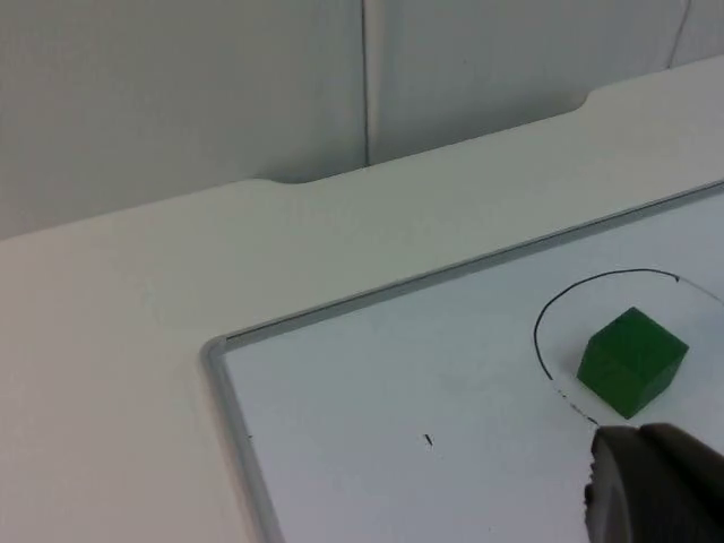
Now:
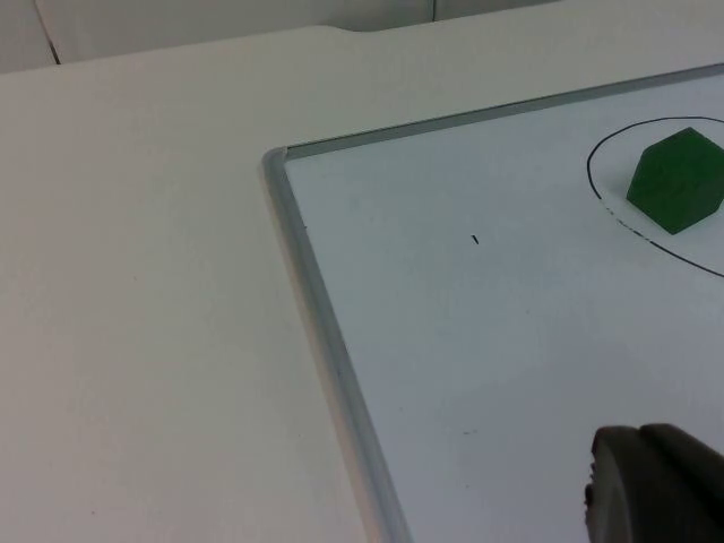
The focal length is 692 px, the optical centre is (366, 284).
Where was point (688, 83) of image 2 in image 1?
[630, 227]
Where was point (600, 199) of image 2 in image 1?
[550, 379]
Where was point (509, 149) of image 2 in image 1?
[456, 321]
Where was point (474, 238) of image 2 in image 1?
[426, 437]
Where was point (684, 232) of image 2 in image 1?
[639, 415]
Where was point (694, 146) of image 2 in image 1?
[638, 332]
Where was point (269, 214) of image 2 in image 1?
[209, 422]
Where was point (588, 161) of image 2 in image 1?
[535, 330]
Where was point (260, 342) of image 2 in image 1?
out of view
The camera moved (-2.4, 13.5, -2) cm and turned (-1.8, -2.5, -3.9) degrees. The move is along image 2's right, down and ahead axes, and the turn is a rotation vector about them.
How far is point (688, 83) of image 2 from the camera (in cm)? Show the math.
Match in image 1: (630, 227)
Lens distortion: small
Without the rotation = (630, 227) rotated by (1.8, 2.5, 3.9) degrees = (670, 223)
Shift in y = 223 − 83 = 140 px
Pixels from centre = 223 − 284 = -61 px
Depth = (focal length × move down − pixels from centre × move ahead) / shift = (692 × 13.5 − (-61) × (-2)) / 140 = (9342 − 122) / 140 = 9220 / 140 = 65.9 cm
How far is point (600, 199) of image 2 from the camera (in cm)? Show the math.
Match in image 1: (550, 379)
Lens distortion: small
Without the rotation = (550, 379) rotated by (1.8, 2.5, 3.9) degrees = (576, 371)
Shift in y = 371 − 199 = 172 px
Pixels from centre = 371 − 284 = 87 px
Depth = (focal length × move down − pixels from centre × move ahead) / shift = (692 × 13.5 − 87 × (-2)) / 172 = (9342 − (-174)) / 172 = 9516 / 172 = 55.3 cm
